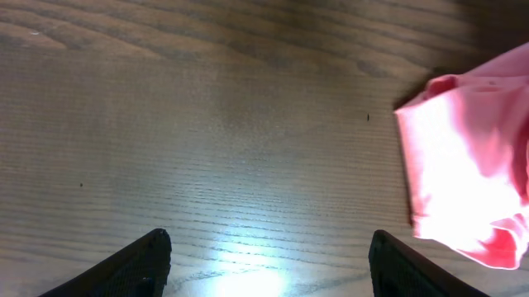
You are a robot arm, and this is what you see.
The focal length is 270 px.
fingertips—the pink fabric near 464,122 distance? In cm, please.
22.2cm

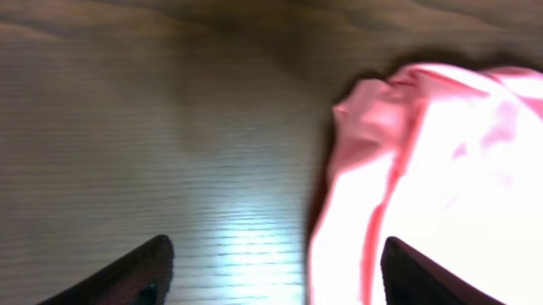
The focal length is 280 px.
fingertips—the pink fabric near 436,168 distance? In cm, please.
11.9cm

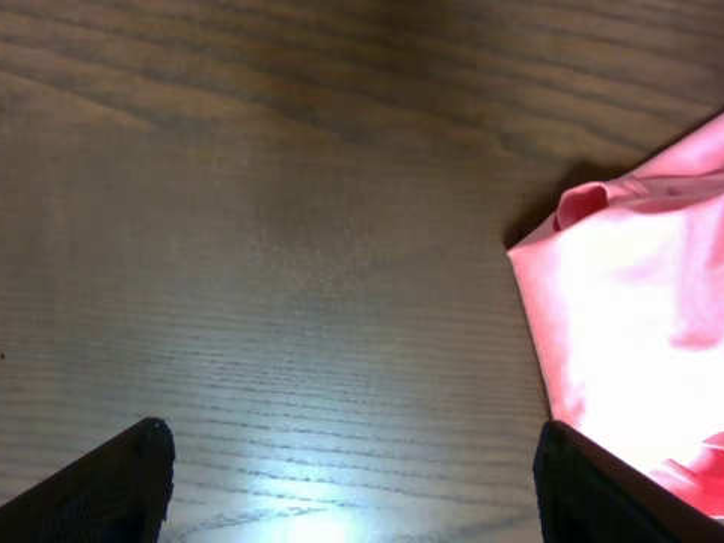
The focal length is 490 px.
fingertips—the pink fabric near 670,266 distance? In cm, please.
20.6cm

